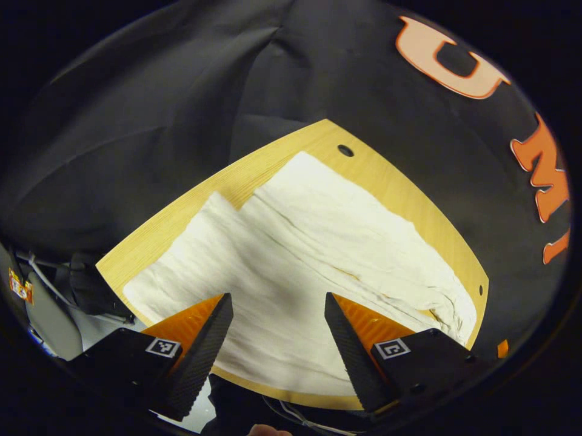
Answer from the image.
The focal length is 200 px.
The distance between the lens and the wooden table at pixel (279, 160) is 41.7 centimeters.
In the real scene, the white trousers at pixel (310, 266) and the wooden table at pixel (279, 160) are separated by 26.7 centimeters, point to point.
The vector from the spot at pixel (278, 180) to the spot at pixel (338, 330) has a length of 32.1 centimeters.
Between the white trousers at pixel (310, 266) and the spot at pixel (243, 79), the lens is nearest to the white trousers at pixel (310, 266).
In camera coordinates, the spot at pixel (295, 363) has a depth of 21.4 centimeters.
